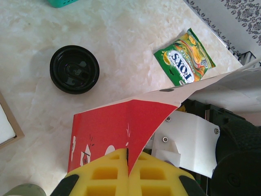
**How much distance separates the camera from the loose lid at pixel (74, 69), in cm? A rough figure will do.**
31 centimeters.

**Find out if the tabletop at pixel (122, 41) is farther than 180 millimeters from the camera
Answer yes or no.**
Yes.

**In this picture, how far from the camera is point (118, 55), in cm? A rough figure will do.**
38 centimeters.

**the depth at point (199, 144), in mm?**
150 millimeters.

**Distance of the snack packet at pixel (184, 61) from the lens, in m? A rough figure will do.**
0.42 meters.

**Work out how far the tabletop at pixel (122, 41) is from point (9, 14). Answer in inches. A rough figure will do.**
9 inches.

